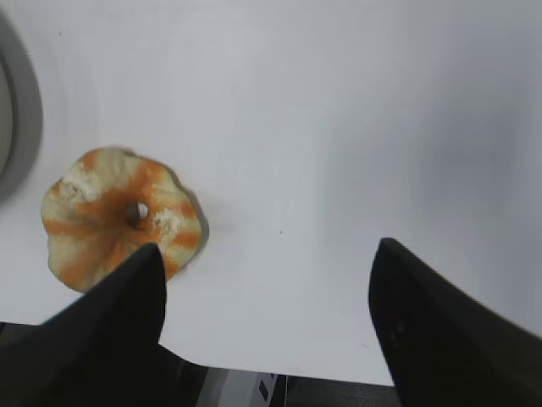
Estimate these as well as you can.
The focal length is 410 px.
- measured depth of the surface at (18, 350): 69 mm
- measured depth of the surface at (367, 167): 280 mm
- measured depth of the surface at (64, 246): 271 mm
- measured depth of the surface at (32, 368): 63 mm
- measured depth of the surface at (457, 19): 245 mm
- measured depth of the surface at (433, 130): 267 mm
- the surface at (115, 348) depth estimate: 84 mm
